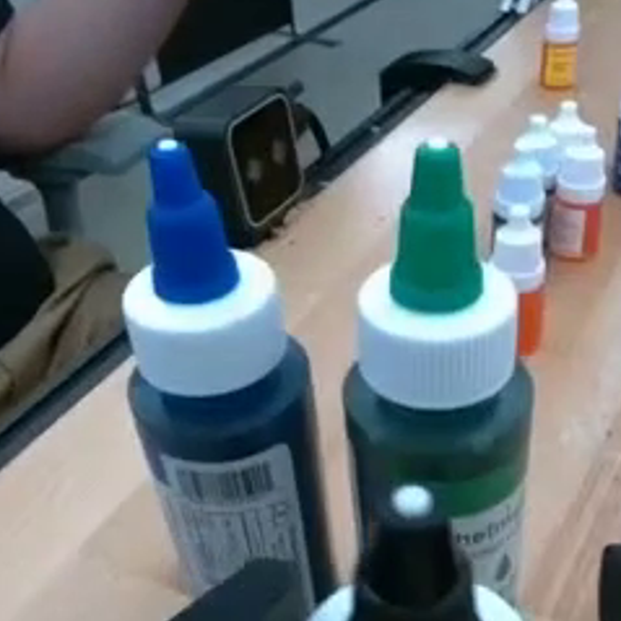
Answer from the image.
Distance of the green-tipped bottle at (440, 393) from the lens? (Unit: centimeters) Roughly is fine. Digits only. 14
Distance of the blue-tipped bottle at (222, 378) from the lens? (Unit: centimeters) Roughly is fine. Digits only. 15
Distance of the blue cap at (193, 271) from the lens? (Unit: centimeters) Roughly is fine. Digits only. 14
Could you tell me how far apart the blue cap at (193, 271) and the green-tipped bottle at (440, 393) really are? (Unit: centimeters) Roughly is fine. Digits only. 5
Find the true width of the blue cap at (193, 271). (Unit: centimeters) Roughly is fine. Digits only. 1
